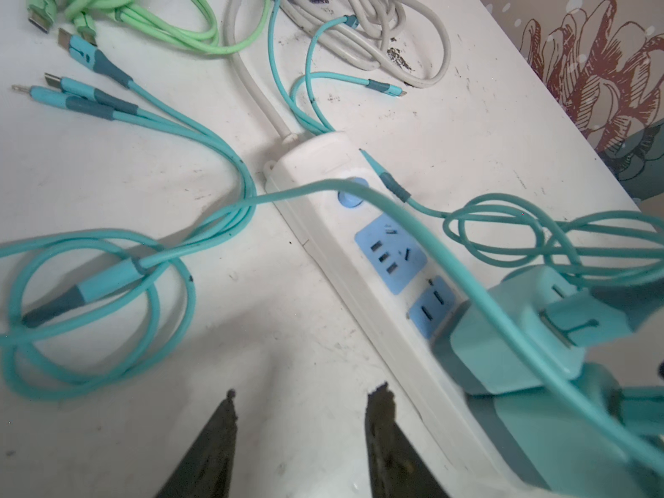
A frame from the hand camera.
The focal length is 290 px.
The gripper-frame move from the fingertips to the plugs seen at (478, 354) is 71 millimeters right, 3 millimeters up and 20 millimeters forward.
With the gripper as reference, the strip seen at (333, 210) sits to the right.
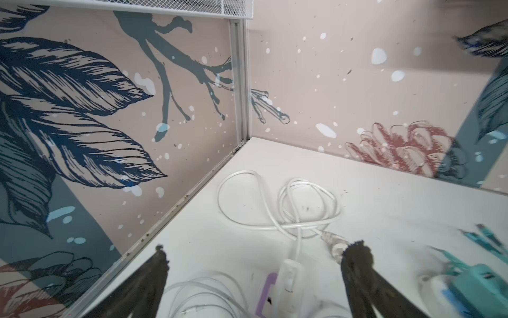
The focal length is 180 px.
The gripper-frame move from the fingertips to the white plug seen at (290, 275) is 40 millimeters right, 99 millimeters down and 51 millimeters forward.
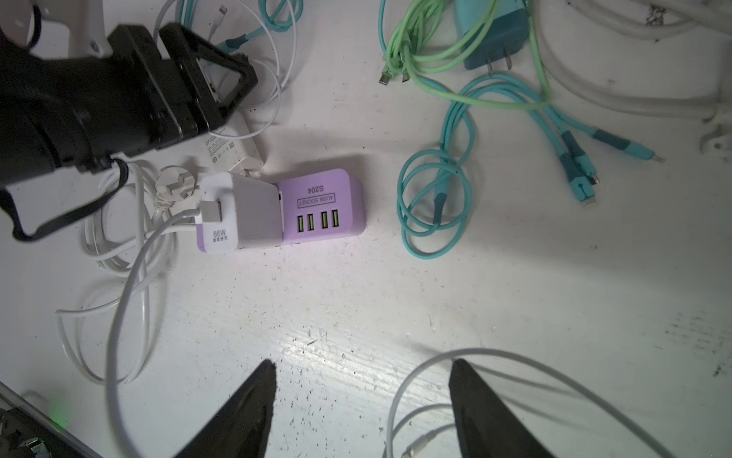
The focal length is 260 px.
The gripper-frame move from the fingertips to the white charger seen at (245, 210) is 80 millimeters left, 17 millimeters up and 101 millimeters forward.
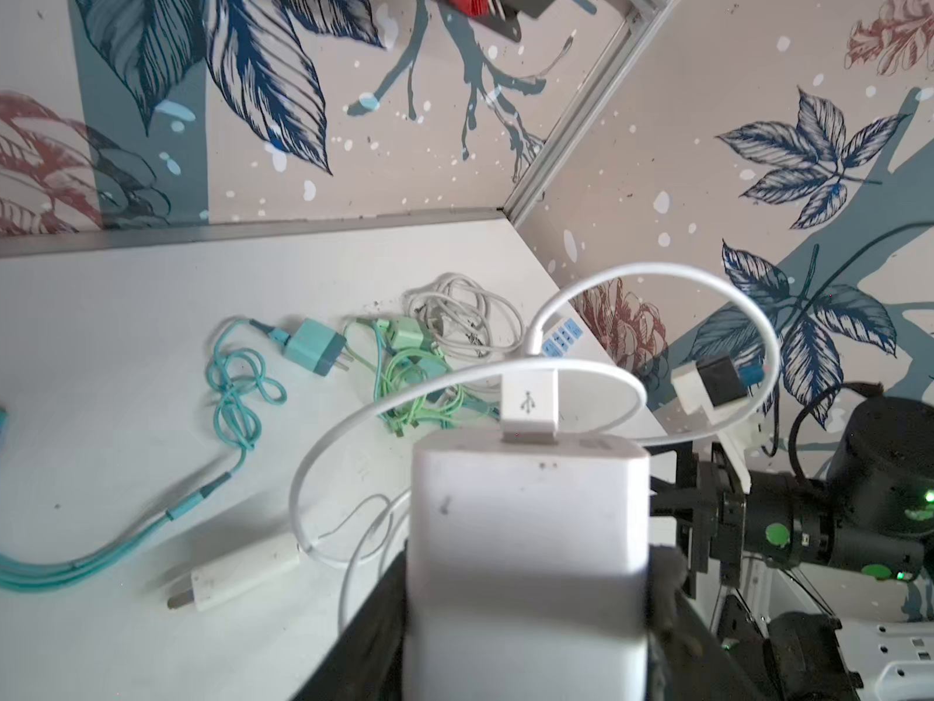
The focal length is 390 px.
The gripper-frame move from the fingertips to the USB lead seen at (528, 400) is 2 millimeters right, 37 millimeters up and 13 millimeters forward.
